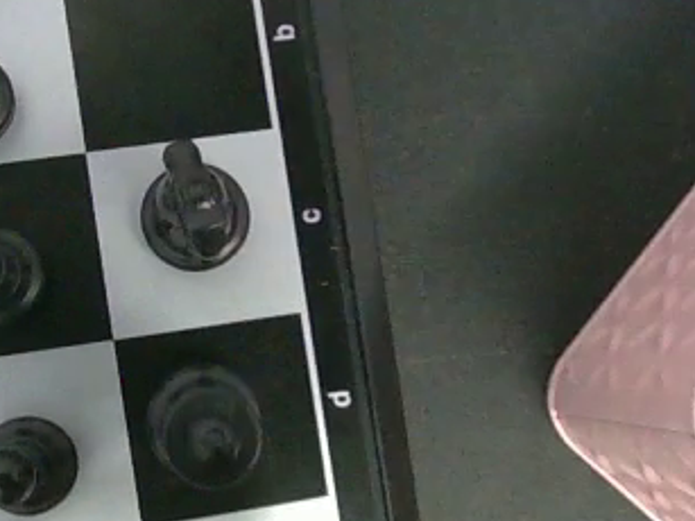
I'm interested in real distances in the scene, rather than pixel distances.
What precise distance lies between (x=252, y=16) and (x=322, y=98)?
0.72 inches

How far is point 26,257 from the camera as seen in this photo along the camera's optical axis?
0.139 m

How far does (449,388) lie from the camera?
16.9 centimetres

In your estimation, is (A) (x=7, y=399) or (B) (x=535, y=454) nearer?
(A) (x=7, y=399)

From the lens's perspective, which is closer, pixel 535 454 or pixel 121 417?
pixel 121 417

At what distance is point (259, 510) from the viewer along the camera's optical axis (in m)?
0.146

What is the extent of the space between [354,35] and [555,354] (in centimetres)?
7.2

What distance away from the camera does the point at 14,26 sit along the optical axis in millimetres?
148

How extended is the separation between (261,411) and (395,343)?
0.032 meters

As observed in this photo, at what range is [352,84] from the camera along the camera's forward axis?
0.517ft

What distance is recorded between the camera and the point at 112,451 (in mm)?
143

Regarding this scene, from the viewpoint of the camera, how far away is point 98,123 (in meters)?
0.148

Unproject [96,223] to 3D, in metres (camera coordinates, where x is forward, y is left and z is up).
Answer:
(0.146, 0.042, 0.006)

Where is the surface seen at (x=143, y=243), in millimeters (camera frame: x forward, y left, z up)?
(148, 34, 3)

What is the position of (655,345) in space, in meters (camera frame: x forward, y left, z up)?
(0.143, -0.049, -0.014)

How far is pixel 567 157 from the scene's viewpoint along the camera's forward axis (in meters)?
0.178

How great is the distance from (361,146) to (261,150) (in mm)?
18

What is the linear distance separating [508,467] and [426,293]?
37 millimetres

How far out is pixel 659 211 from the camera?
18.0 cm

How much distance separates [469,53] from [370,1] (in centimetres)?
2.2

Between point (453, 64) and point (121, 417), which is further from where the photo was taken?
point (453, 64)
